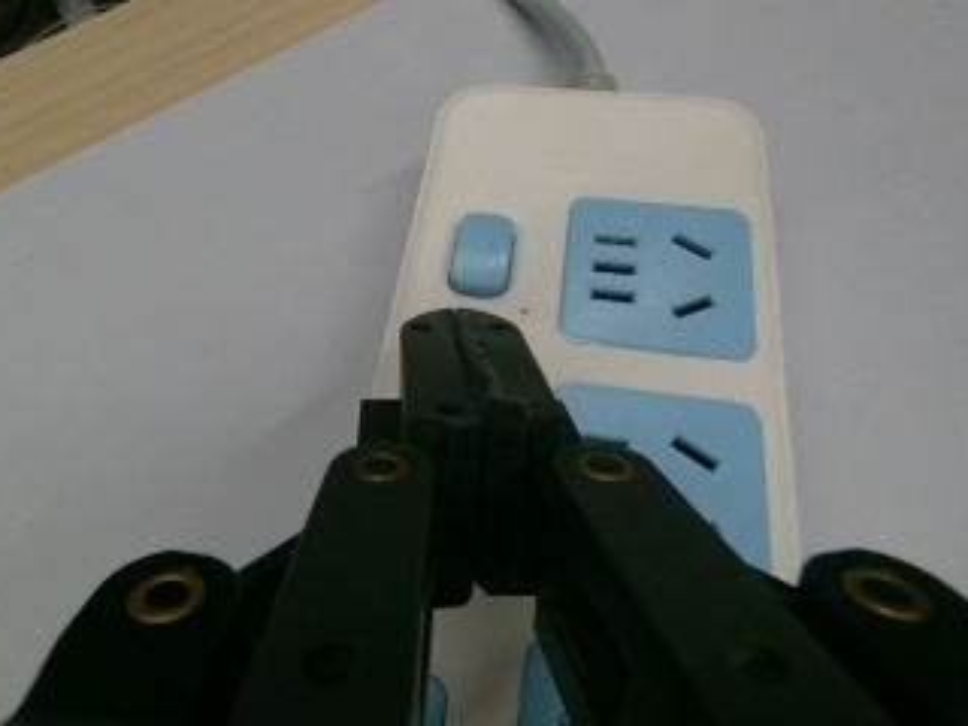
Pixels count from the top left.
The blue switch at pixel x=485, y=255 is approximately 1.2 cm in width.
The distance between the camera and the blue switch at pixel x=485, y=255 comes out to 12.8 cm.
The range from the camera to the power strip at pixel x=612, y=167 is 13.8 cm.
